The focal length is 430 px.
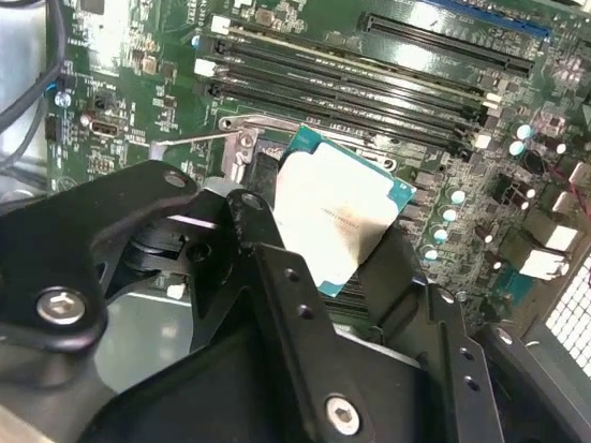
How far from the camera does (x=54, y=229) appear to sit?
7.3 cm

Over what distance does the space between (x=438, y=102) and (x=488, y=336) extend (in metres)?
0.157

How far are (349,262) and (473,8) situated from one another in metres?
0.143

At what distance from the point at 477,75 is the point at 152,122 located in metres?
0.178

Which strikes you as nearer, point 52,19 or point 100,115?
point 52,19

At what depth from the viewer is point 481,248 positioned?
27.6cm

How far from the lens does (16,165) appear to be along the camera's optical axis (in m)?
0.259

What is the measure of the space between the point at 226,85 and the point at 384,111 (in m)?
0.086

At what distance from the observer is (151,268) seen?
100 millimetres

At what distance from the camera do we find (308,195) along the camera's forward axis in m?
0.140

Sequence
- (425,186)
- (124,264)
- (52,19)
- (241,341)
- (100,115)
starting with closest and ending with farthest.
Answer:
(241,341), (124,264), (52,19), (100,115), (425,186)

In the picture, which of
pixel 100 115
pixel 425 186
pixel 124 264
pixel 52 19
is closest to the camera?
pixel 124 264

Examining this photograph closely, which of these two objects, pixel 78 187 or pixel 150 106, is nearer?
pixel 78 187

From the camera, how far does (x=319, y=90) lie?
0.748 feet

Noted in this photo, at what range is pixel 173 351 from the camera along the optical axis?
0.797 feet

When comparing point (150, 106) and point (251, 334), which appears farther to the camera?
point (150, 106)

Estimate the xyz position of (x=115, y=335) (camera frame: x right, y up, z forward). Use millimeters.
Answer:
(-104, -66, 243)

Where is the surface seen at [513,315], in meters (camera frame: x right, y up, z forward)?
(0.145, -0.063, 0.279)

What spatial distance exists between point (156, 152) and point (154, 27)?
0.066 meters

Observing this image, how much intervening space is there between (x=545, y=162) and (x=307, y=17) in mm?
152

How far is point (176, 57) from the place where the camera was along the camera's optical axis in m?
0.221

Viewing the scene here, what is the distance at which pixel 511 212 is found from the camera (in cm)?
26.5

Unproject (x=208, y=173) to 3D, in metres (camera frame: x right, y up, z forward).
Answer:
(-0.051, 0.028, 0.249)
